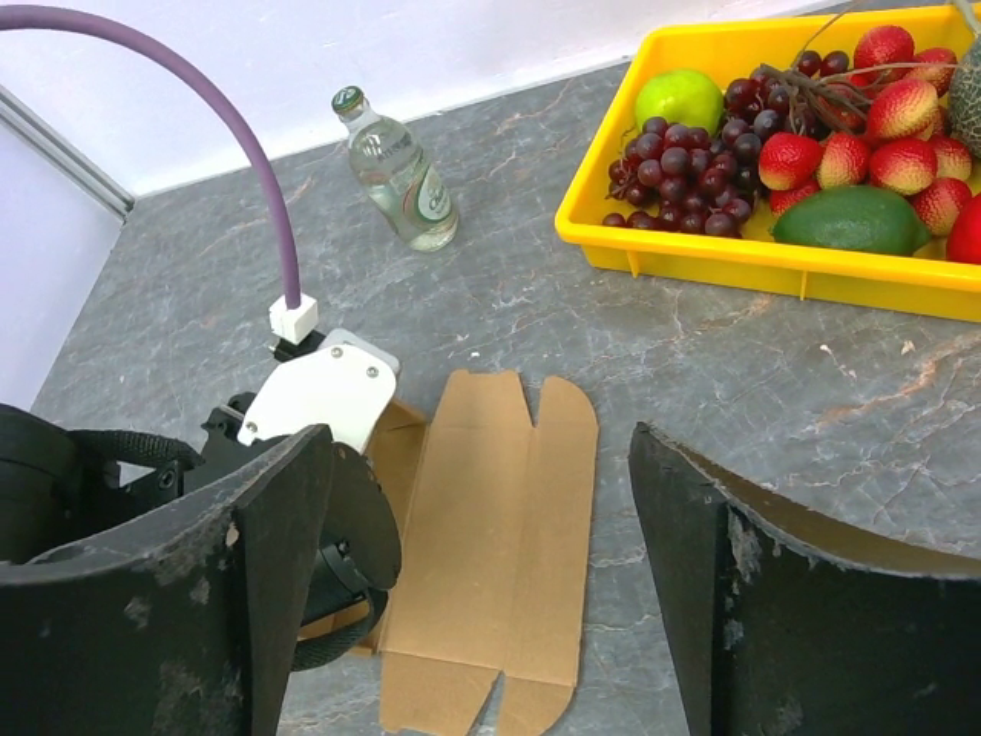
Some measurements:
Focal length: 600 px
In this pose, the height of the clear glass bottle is 16.5cm.
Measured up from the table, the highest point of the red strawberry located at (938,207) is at 4.4cm.
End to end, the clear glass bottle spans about 17.0cm.
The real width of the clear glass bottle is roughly 6.1cm.
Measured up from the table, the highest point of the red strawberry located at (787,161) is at 7.4cm.
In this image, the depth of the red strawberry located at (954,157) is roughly 40.4cm.
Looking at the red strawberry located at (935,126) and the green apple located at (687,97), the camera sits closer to the red strawberry.
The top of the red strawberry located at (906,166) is 7.1cm above the table.
